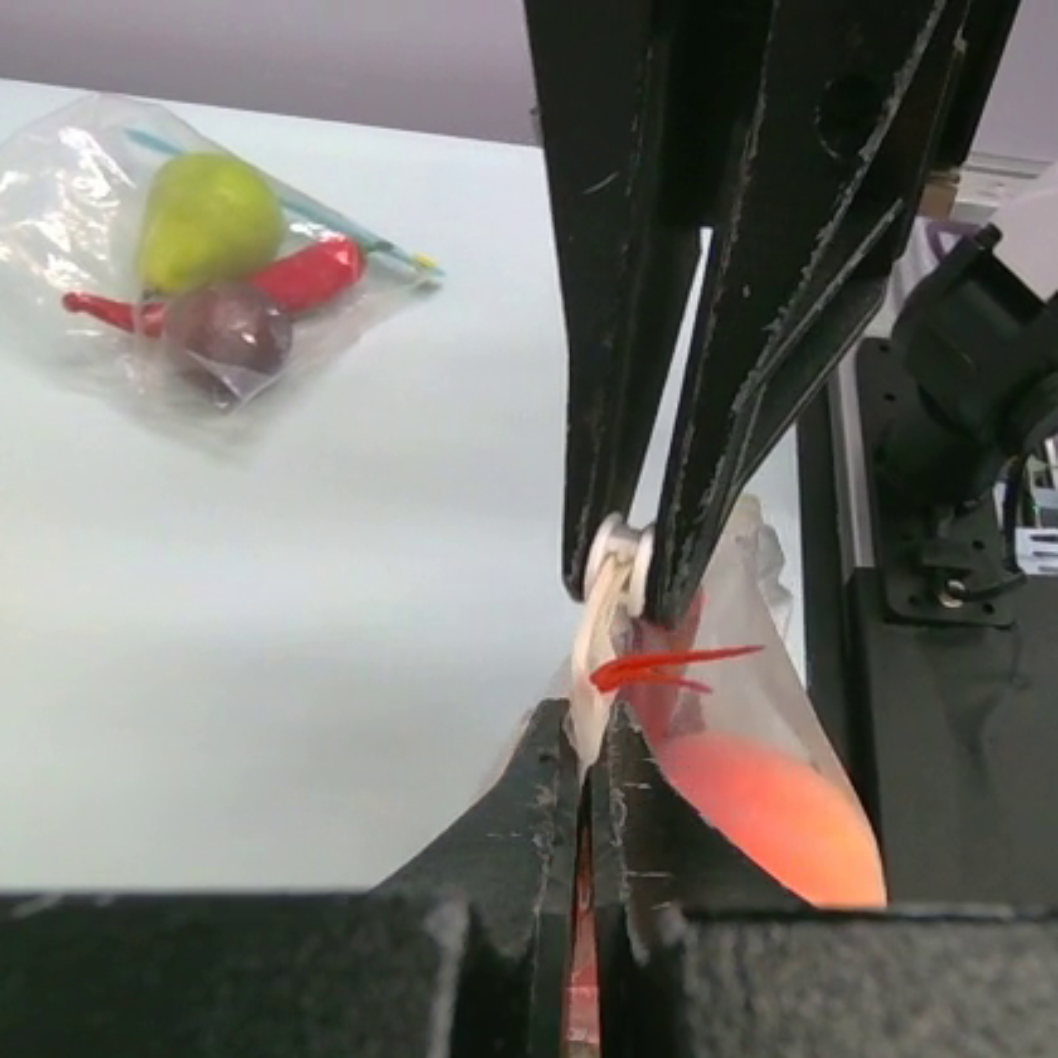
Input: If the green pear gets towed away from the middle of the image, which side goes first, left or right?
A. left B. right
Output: A
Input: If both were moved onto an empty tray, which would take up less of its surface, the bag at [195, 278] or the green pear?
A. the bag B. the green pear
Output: B
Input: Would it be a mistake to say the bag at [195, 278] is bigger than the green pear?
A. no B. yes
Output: A
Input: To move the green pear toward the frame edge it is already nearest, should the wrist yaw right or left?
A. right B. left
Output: A
